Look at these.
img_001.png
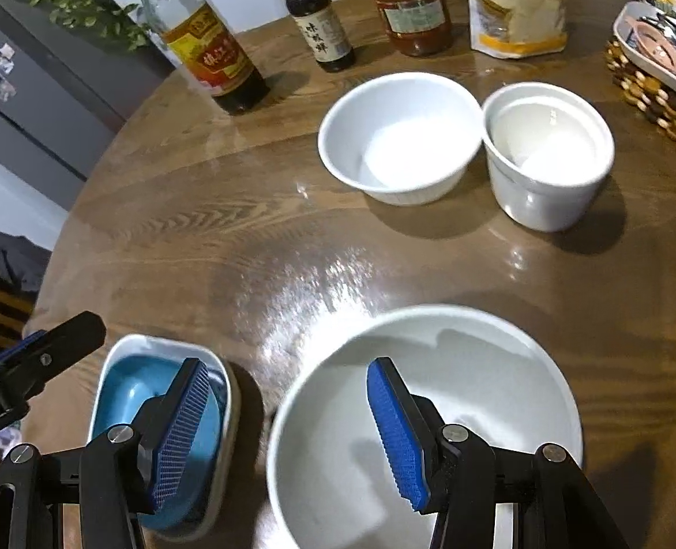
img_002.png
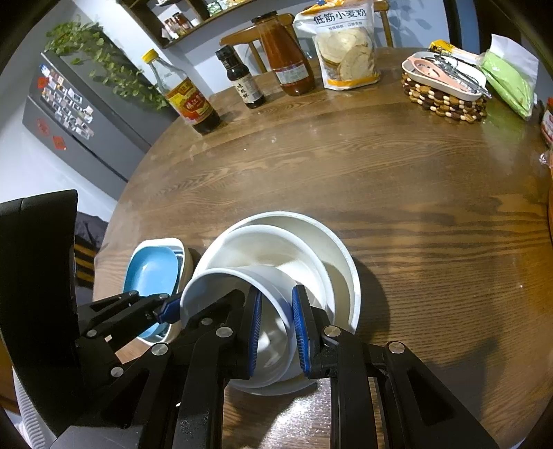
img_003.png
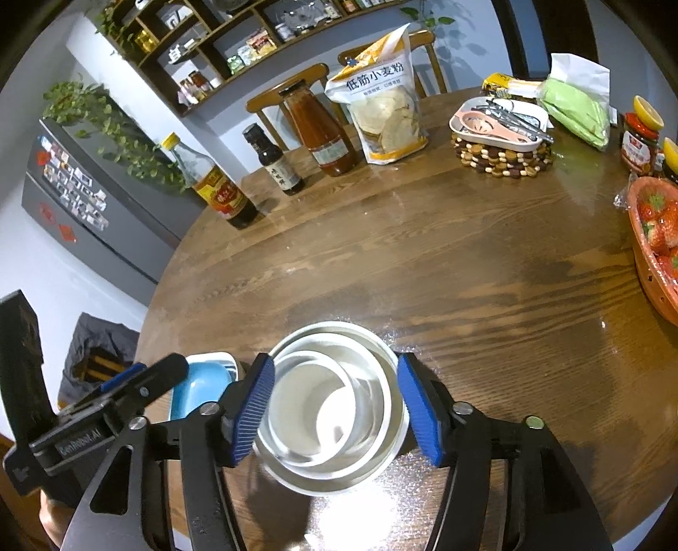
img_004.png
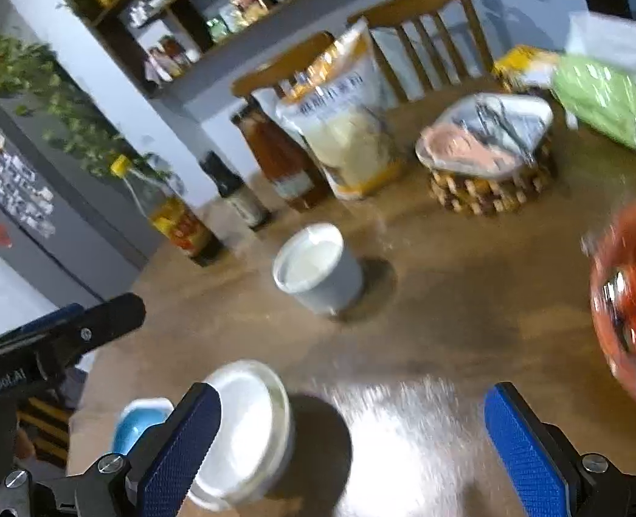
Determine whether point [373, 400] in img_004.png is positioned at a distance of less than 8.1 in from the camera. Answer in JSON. {"estimate": false}
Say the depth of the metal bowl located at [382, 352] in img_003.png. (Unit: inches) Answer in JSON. {"estimate_in": 7.3}
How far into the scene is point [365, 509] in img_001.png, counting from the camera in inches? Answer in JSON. {"estimate_in": 6.2}
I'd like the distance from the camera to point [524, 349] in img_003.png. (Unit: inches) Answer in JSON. {"estimate_in": 7.0}
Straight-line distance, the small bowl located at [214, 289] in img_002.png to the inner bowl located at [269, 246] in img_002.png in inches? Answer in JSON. {"estimate_in": 2.2}
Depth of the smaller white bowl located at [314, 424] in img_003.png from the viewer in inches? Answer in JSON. {"estimate_in": 8.3}
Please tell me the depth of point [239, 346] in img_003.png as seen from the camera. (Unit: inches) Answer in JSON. {"estimate_in": 13.1}
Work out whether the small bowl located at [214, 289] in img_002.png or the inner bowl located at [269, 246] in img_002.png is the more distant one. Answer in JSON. {"estimate": "inner bowl"}
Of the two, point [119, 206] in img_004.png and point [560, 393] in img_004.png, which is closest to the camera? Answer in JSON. {"estimate": "point [560, 393] in img_004.png"}
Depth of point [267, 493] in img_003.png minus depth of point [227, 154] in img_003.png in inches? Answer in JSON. {"estimate_in": -43.8}
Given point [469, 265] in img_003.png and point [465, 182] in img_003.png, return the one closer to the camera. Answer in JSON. {"estimate": "point [469, 265] in img_003.png"}
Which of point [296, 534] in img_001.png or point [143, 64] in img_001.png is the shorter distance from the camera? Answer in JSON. {"estimate": "point [296, 534] in img_001.png"}
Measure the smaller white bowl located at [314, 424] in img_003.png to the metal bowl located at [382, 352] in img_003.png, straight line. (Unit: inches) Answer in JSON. {"estimate_in": 3.7}
